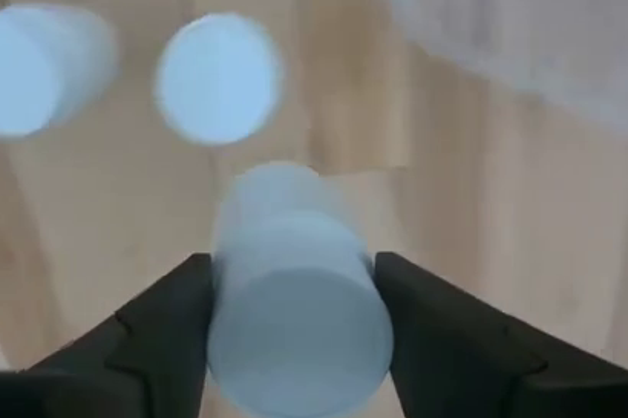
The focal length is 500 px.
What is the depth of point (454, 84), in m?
0.218
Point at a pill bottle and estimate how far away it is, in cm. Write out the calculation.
Position in the image: (294, 290)
Endpoints: (218, 288), (381, 300)
Size in the image = √((381 − 218)² + (300 − 288)²) = 163 px
Real size ≈ 3.0 cm
Distance = focal length × real size ÷ size in the image = 500 × 3.0 ÷ 163 = 9.2 cm
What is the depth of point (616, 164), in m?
0.231
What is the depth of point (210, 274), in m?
0.096
